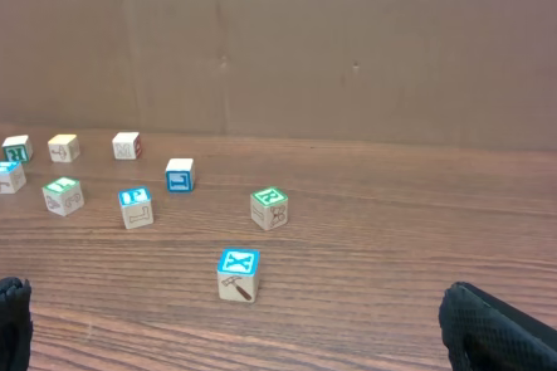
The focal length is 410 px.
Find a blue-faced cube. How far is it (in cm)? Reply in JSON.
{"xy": [238, 268], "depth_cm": 32.4}
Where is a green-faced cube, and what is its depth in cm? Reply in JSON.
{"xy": [268, 199], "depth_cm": 41.7}
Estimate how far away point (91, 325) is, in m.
0.317
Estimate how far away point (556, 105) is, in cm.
52.9
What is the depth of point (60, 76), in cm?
66.8
